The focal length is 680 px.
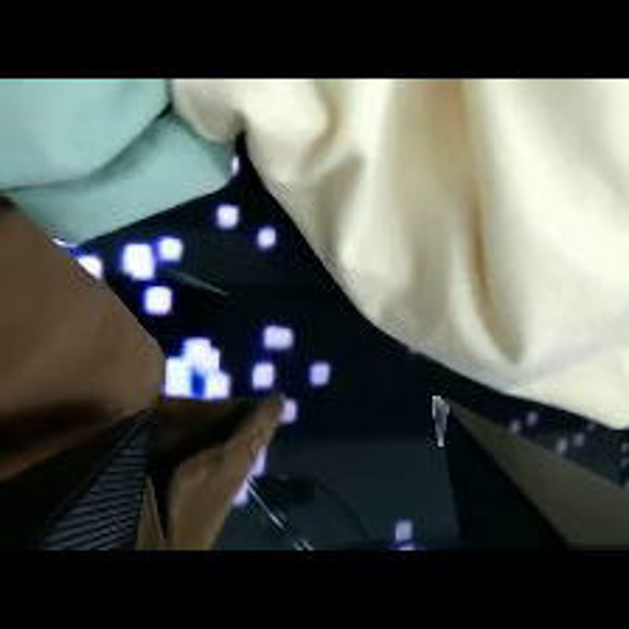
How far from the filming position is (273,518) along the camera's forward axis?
0.870 feet

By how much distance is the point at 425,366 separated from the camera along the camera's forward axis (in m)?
0.28

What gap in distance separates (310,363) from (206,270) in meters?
0.06

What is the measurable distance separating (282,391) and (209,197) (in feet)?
0.25

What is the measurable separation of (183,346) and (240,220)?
0.161 ft

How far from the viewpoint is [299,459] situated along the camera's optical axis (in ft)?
0.87

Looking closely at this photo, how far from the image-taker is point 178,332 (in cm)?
23.7

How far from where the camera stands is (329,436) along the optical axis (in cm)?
26.8

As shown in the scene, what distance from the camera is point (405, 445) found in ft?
0.93

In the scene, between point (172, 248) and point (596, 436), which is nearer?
point (172, 248)

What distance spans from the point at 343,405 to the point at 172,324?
0.08m

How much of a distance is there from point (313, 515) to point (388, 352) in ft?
0.24

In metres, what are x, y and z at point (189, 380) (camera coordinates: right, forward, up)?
(-0.037, 0.242, -0.020)

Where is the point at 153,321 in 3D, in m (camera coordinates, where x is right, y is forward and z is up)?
(-0.048, 0.234, 0.001)

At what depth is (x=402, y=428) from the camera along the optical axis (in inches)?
11.03

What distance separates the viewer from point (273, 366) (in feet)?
0.83

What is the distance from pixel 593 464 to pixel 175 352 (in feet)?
0.70

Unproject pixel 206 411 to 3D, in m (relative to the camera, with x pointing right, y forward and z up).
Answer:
(-0.031, 0.245, -0.031)

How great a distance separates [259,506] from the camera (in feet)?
0.86
